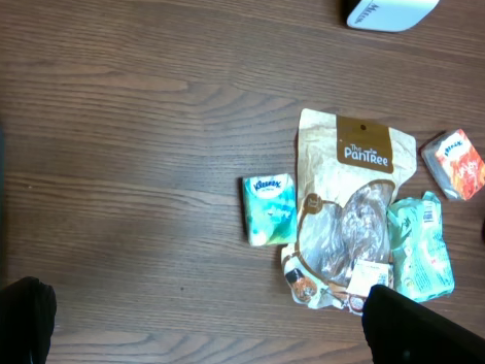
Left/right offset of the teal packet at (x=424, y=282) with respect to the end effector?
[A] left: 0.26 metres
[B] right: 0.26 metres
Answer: [B]
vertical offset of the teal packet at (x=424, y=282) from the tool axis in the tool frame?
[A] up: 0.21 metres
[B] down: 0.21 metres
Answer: [B]
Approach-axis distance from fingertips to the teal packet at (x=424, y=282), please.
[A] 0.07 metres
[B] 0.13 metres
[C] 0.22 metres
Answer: [C]
